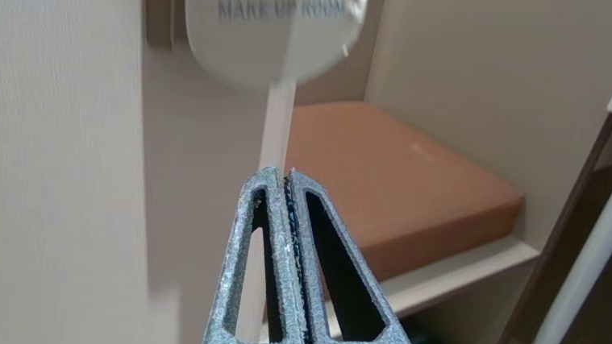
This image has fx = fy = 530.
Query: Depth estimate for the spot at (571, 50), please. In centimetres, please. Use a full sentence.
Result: Measured from the camera, the spot at (571, 50) is 84.8 centimeters away.
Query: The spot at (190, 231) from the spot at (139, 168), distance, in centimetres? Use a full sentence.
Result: The straight-line distance between the spot at (190, 231) and the spot at (139, 168) is 6.3 centimeters.
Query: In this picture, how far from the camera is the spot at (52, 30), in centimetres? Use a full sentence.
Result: The z-distance from the camera to the spot at (52, 30) is 22.9 centimeters.
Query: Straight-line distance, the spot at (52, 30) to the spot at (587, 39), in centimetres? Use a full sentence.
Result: The 3D distance between the spot at (52, 30) and the spot at (587, 39) comes to 80.1 centimeters.
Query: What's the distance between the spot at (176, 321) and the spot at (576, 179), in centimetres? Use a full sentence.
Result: Between the spot at (176, 321) and the spot at (576, 179), the distance is 72.5 centimeters.
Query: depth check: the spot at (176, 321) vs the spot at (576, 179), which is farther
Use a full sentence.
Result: Between the spot at (176, 321) and the spot at (576, 179), the one lying at greater depth is the spot at (576, 179).
